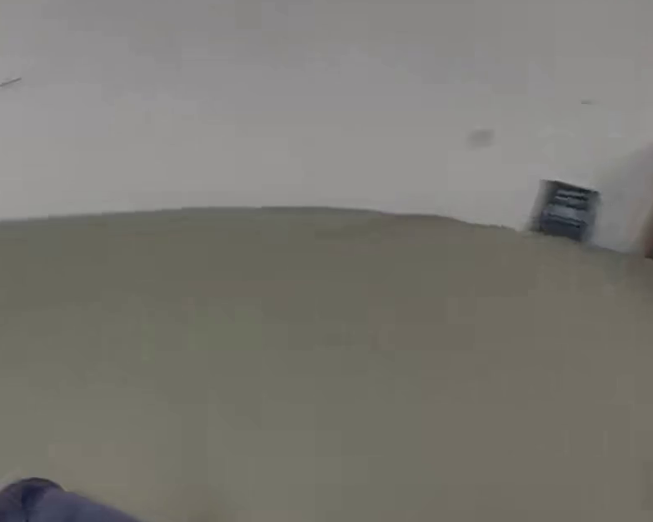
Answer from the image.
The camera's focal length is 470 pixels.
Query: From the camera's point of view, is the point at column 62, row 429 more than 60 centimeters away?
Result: No
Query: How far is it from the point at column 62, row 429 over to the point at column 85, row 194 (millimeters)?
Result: Around 677 millimeters
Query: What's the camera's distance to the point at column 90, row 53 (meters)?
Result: Around 0.79 meters
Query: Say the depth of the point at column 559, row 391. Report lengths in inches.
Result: Around 20 inches
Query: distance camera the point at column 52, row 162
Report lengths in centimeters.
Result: Around 84 centimeters
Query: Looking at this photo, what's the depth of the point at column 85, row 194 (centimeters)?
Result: Around 89 centimeters
